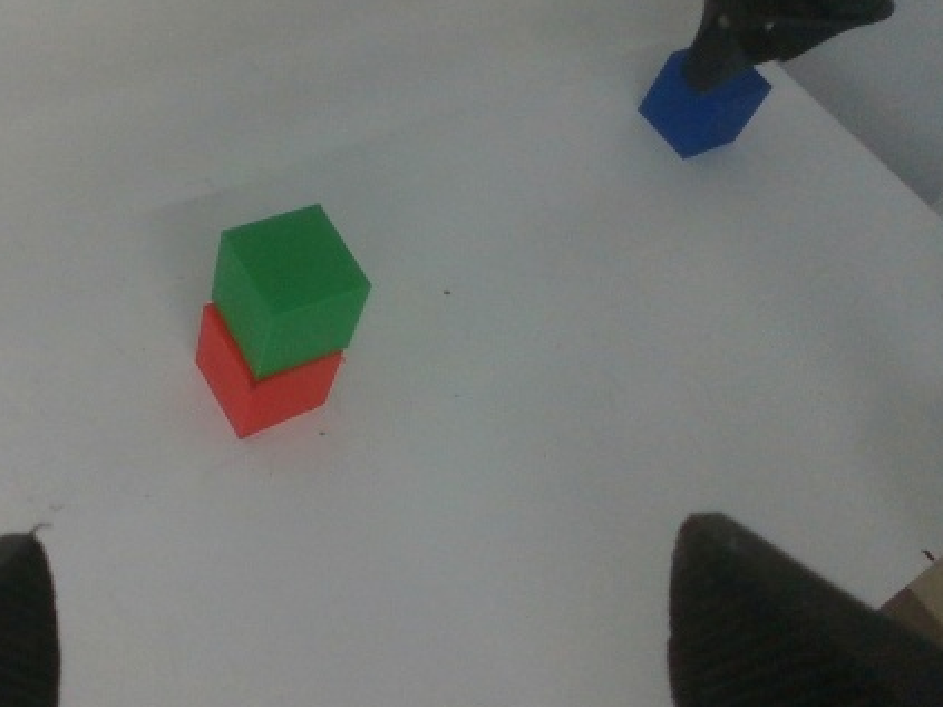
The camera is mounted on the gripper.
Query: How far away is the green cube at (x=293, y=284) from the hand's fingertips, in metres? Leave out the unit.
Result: 0.312
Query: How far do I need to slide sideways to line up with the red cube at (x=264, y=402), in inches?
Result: left 1.4
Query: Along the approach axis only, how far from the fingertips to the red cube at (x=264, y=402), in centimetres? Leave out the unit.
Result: 32.9
